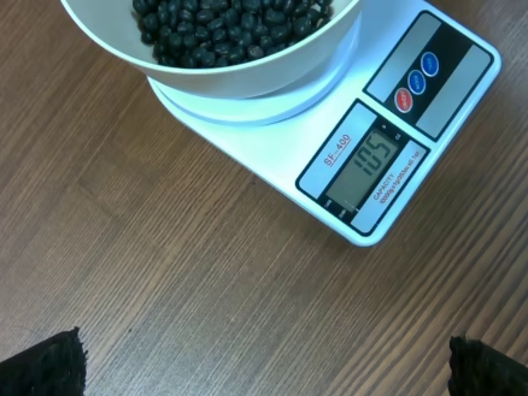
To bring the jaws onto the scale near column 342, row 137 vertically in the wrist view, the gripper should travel 11 mm up.
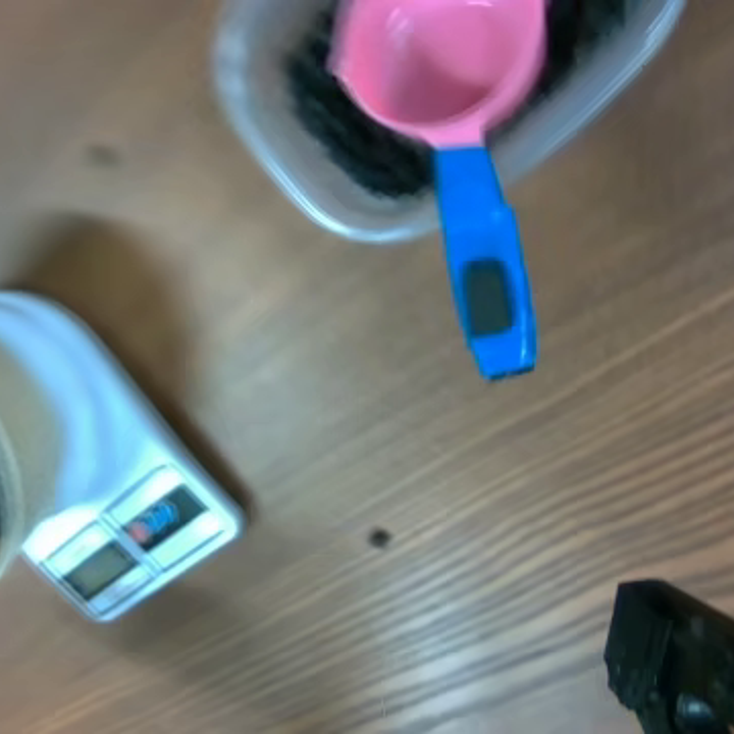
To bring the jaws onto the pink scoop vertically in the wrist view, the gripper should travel 71 mm up.
